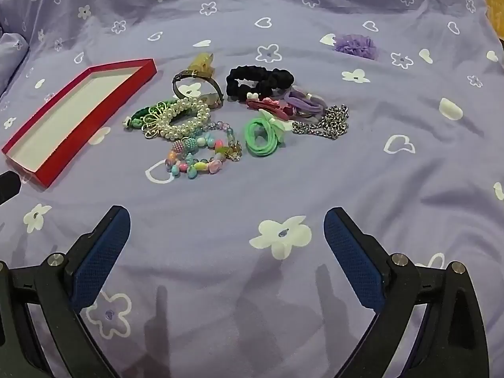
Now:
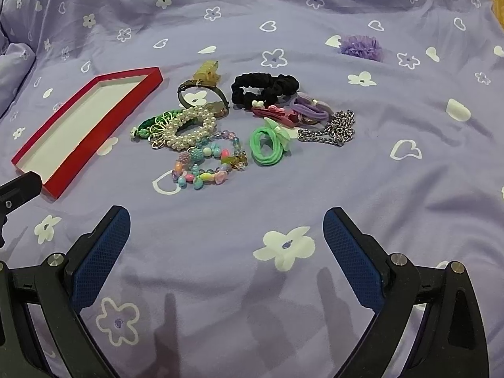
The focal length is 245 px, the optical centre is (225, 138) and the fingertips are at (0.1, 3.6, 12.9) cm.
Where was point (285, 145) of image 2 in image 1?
[279, 137]
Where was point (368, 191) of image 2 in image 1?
[363, 182]
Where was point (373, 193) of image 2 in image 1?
[368, 185]
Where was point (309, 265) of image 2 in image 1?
[306, 253]
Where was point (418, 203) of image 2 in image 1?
[412, 195]
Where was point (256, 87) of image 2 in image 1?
[251, 79]
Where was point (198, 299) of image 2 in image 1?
[191, 288]
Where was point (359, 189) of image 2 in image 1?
[354, 181]
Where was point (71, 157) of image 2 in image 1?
[62, 147]
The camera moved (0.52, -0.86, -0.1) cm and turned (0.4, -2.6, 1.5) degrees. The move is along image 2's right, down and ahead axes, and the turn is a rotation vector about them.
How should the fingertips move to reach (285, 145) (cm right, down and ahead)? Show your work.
Match in image 1: (279, 137)
Lens distortion: small
With the camera's turn undone = (279, 137) rotated by (-0.4, 2.6, -1.5) degrees = (291, 137)
Shift in y = 137 - 145 = -8 px, too small to triangulate
Estimated depth ≈ 23.5 cm
Right of the camera = (x - centre x) × depth / focal length = (285 - 225) × 23.5 / 245 = 5.8 cm
Down from the camera = (y - centre y) × depth / focal length = (145 - 138) × 23.5 / 245 = 0.7 cm
From the fingertips = (right, down, depth) - fingertips = (5.8, 0.7, 23.5) - (0.1, 3.6, 12.9) = (5.7, -2.9, 10.6) cm
Between the fingers? no
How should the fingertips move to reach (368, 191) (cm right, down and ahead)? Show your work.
Match in image 1: (363, 182)
Lens distortion: too large to triangulate
Estimated depth ≈ 17.0 cm
Right of the camera ≈ 11.6 cm
Down from the camera ≈ 4.2 cm
From the fingertips = (right, down, depth) - fingertips = (11.6, 4.2, 17.0) - (0.1, 3.6, 12.9) = (11.5, 0.6, 4.1) cm
Between the fingers? no
